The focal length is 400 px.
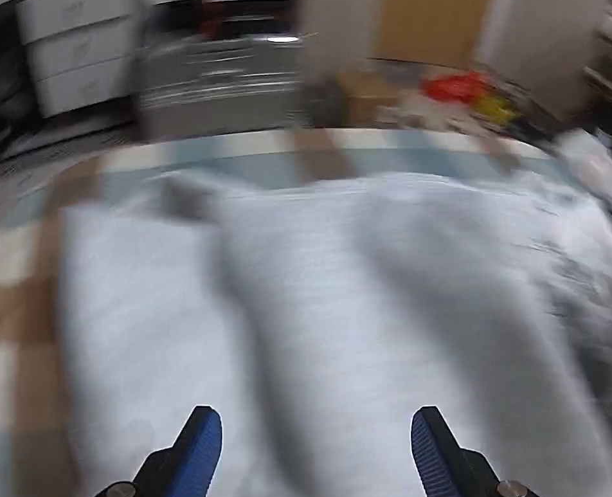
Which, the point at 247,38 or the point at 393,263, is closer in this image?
the point at 393,263

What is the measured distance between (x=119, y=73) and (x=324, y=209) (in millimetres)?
1221

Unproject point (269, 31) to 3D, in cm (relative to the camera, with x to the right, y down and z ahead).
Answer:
(-10.7, -63.4, 102.3)

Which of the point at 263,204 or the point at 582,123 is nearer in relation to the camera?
the point at 263,204

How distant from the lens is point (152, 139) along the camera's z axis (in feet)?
3.843

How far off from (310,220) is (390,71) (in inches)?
63.02

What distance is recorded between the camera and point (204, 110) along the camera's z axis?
115.2cm

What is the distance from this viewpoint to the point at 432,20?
1787 mm

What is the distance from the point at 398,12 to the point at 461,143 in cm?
169.2

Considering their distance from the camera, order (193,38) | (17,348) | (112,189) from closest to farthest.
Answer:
(17,348), (112,189), (193,38)

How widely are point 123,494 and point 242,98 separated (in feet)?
4.012

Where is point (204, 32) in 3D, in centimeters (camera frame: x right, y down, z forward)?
(-28.4, -62.7, 98.6)

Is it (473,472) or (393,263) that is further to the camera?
(393,263)

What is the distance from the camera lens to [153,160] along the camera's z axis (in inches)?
14.48

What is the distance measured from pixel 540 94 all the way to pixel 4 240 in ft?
6.917

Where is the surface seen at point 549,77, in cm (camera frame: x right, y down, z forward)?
(115.3, -88.8, 153.3)

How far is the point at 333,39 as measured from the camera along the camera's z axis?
1.276 metres

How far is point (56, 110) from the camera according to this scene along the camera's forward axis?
1.153 metres

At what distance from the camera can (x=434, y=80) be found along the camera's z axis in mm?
1537

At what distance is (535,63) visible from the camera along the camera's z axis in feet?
5.253

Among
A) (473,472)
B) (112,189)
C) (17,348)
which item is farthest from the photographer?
(112,189)

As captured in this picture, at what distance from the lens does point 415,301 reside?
9.37 inches

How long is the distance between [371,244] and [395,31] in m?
1.963
